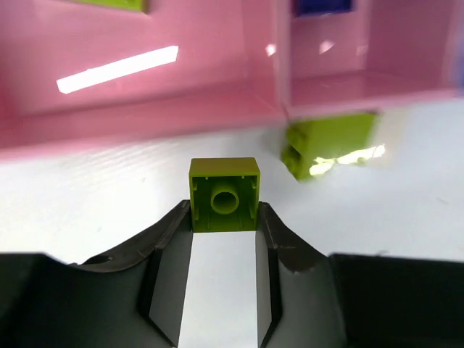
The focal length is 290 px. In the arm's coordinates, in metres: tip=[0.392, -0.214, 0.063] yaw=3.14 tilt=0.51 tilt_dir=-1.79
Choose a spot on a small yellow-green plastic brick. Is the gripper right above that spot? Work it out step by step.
Small yellow-green plastic brick: pixel (224, 185)
Spot straight below the gripper: (220, 208)
Error right in the picture: about 0.002 m
Error up in the picture: about 0.017 m
Picture right, in the arm's axes = (cos(yaw), sin(yaw)) = (cos(3.14), sin(3.14)) = (-1.000, 0.002)
Picture up, in the arm's axes = (-sin(yaw), cos(yaw)) = (-0.002, -1.000)
Move = error right * picture right + error up * picture up = 0.002 * (-1.000, 0.002) + 0.017 * (-0.002, -1.000) = (-0.002, -0.017) m
Goal = tip + move = (0.392, -0.214) + (-0.002, -0.017) = (0.390, -0.231) m
Distance to move = sqrt((-0.002)^2 + (-0.017)^2) = 0.017 m
Lined up (within 0.02 m)? 0.017 < 0.02, so yes
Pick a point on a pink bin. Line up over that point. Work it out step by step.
Pink bin: pixel (145, 94)
Spot straight below the gripper: (220, 208)
Error right in the picture: about -0.040 m
Error up in the picture: about 0.054 m
Picture right, in the arm's axes = (cos(yaw), sin(yaw)) = (cos(3.14), sin(3.14)) = (-1.000, 0.002)
Picture up, in the arm's axes = (-sin(yaw), cos(yaw)) = (-0.002, -1.000)
Move = error right * picture right + error up * picture up = -0.040 * (-1.000, 0.002) + 0.054 * (-0.002, -1.000) = (0.040, -0.054) m
Goal = tip + move = (0.392, -0.214) + (0.040, -0.054) = (0.432, -0.268) m
Distance to move = sqrt(0.040^2 + (-0.054)^2) = 0.067 m
Lined up before the move (within 0.02 m)? 0.067 >= 0.02, so no
